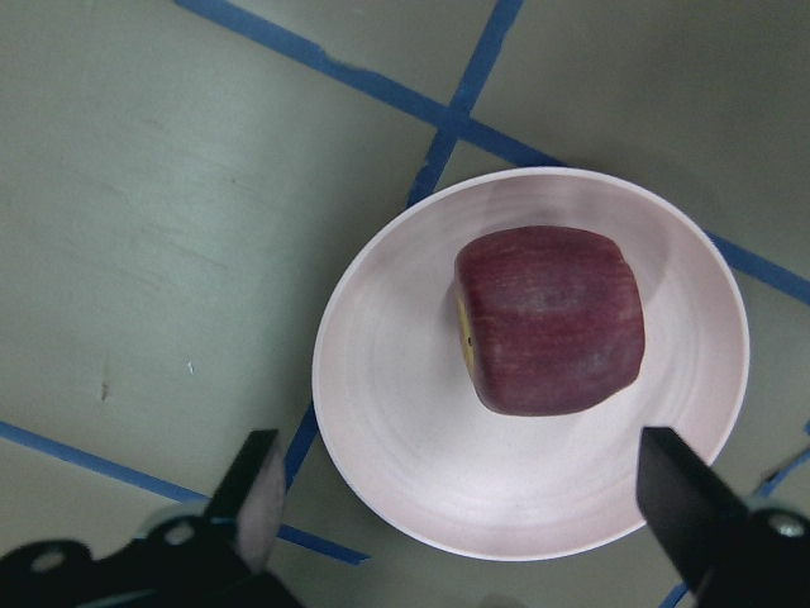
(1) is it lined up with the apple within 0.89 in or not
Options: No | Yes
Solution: No
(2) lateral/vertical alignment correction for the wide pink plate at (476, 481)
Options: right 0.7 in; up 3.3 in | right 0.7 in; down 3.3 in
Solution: right 0.7 in; down 3.3 in
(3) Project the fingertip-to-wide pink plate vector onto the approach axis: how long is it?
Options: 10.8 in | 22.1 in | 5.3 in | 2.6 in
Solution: 5.3 in
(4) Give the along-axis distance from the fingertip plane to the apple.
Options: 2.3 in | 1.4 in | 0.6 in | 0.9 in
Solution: 2.3 in
